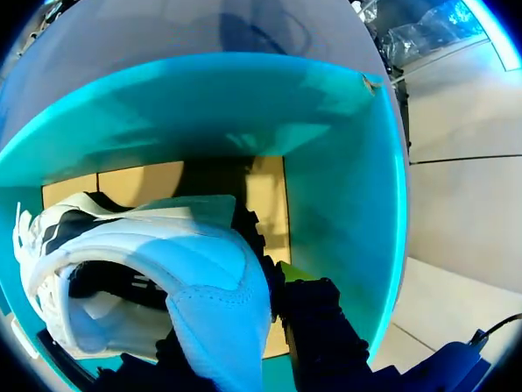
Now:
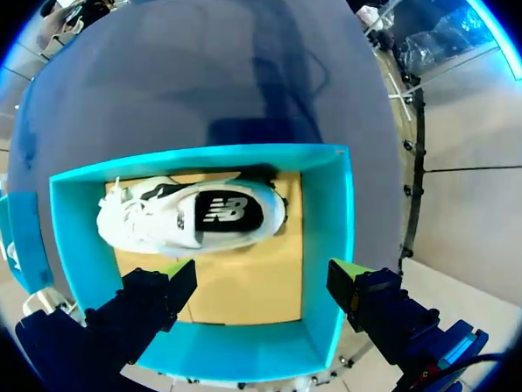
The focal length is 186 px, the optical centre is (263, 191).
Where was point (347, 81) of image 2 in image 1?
[338, 47]
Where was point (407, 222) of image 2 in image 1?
hidden
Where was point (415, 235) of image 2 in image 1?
hidden
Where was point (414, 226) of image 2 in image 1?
hidden
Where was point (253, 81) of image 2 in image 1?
[216, 40]
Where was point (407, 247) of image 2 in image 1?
hidden
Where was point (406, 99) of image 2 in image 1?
hidden
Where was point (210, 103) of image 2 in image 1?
hidden
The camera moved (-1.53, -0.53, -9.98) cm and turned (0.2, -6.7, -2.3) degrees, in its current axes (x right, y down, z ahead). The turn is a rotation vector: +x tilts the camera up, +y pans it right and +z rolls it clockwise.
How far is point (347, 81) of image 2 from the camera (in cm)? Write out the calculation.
In image 1: (338, 47)
Lens distortion: too large to triangulate
Depth ≈ 29.7 cm
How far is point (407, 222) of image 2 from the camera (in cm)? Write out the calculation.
In image 1: hidden, so can't triangulate
Depth ≈ 119.0 cm
